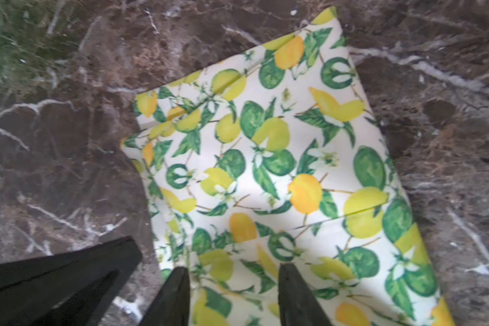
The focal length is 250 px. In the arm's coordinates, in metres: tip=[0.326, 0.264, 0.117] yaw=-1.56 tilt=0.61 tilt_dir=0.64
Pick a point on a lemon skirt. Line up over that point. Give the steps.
Lemon skirt: at (258, 153)
Where the gripper would land: (277, 217)
Error right in the image: about -0.013 m
Error up in the image: about 0.040 m
Image right, in the arm's axes = (cos(yaw), sin(yaw)) = (cos(-1.56), sin(-1.56)) = (0.011, -1.000)
Image up, in the arm's axes = (-sin(yaw), cos(yaw)) = (1.000, 0.011)
Move = error right * image right + error up * image up = -0.013 * (0.011, -1.000) + 0.040 * (1.000, 0.011) = (0.040, 0.013) m
New position = tip + move = (0.326, 0.264) + (0.040, 0.013) = (0.366, 0.277) m
Distance to move = sqrt(0.040^2 + 0.013^2) = 0.042 m
Lined up to begin with (within 0.02 m)? 0.042 >= 0.02, so no
